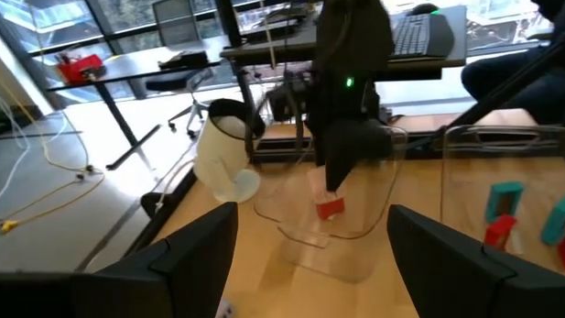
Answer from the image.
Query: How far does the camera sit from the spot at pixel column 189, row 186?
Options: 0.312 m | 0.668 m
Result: 0.668 m
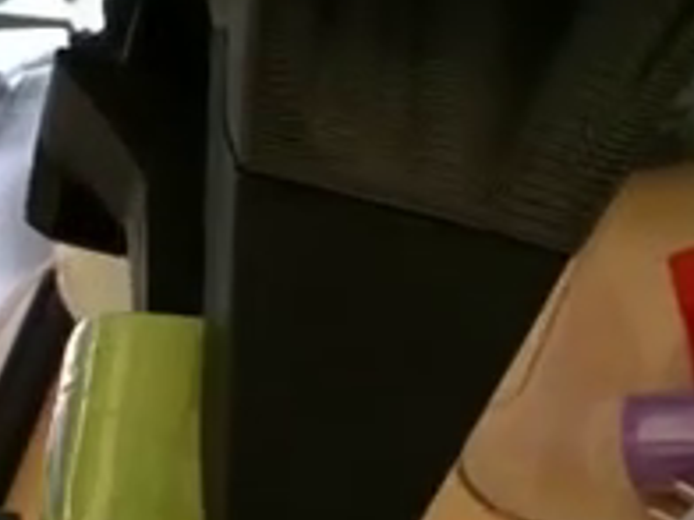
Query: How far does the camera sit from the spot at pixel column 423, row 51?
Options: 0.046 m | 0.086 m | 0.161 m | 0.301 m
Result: 0.086 m
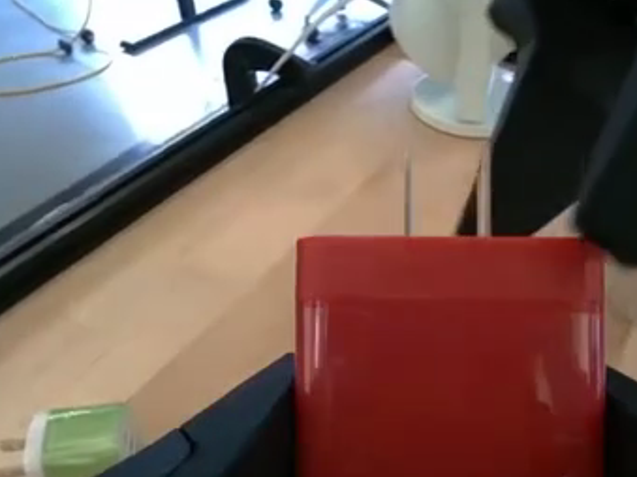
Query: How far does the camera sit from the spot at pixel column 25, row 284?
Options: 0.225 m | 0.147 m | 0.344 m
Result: 0.344 m
